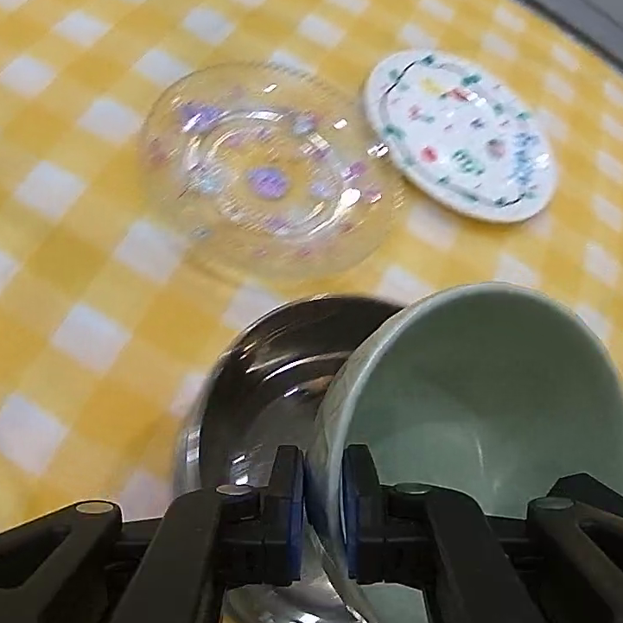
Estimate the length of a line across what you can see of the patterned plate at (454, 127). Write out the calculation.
Real size ≈ 14.0 cm
Edges: (383, 60), (539, 211)
Apparent size = √((539 − 383)² + (211 − 60)²) = 217 px
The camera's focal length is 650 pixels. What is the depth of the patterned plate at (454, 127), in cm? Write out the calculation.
Distance = focal length × real size / apparent size = 650 × 14.0 / 217 = 41.9 cm
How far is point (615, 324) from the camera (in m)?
0.388
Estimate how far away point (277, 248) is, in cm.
31.8
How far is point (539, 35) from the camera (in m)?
0.515
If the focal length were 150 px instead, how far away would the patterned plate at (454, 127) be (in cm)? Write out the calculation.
Distance = focal length × real size / apparent size = 150 × 14.0 / 217 = 9.7 cm
